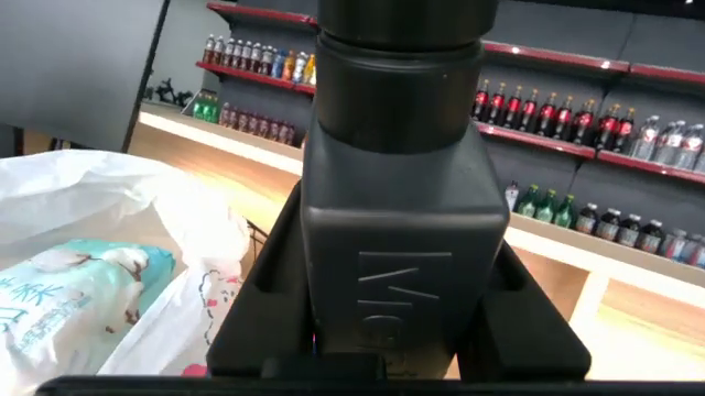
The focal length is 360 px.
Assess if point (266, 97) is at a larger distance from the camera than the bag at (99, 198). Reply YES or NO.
YES
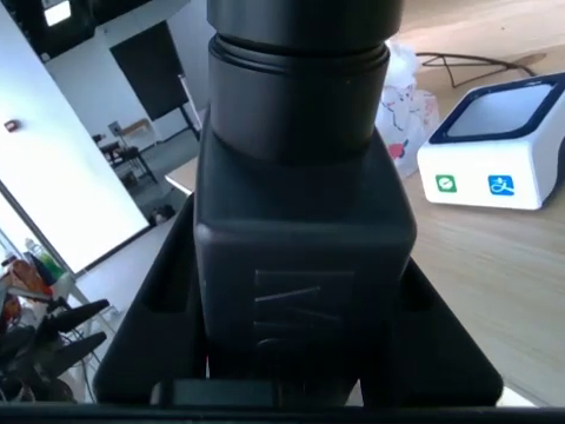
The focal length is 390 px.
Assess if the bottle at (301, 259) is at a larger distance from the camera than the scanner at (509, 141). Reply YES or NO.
NO
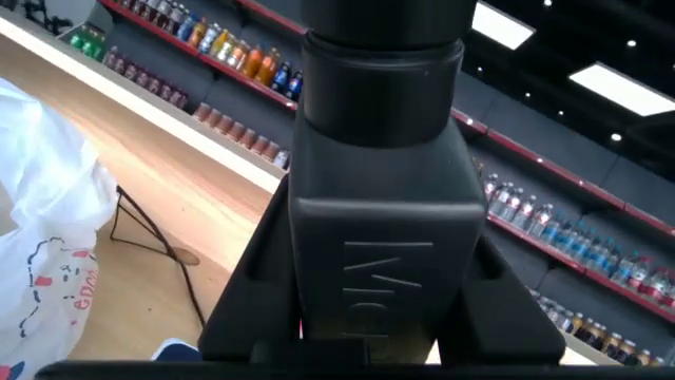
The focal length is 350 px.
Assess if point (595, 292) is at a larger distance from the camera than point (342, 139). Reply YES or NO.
YES
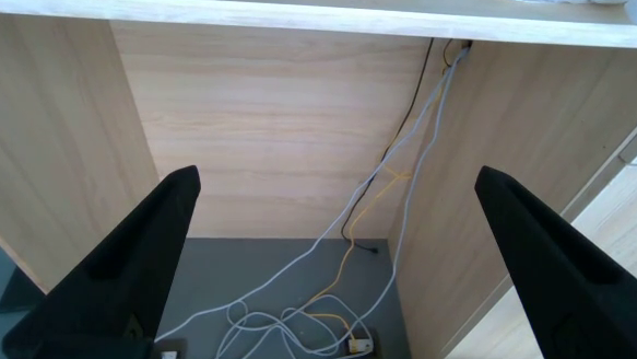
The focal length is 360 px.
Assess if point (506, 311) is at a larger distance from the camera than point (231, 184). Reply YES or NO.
NO
